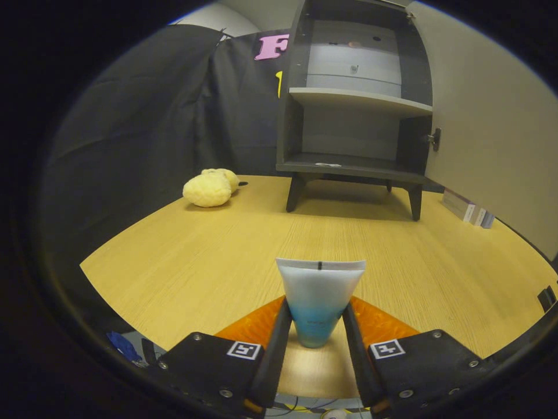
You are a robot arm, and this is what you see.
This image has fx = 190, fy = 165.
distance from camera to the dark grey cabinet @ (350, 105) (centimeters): 41.3
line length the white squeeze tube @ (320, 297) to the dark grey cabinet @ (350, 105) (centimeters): 52.0
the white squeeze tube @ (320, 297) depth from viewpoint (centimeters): 9.6
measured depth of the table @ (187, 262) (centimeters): 29.8
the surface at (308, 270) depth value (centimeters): 9.2
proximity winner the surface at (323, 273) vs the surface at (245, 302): surface at (323, 273)
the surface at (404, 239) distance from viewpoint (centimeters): 32.6
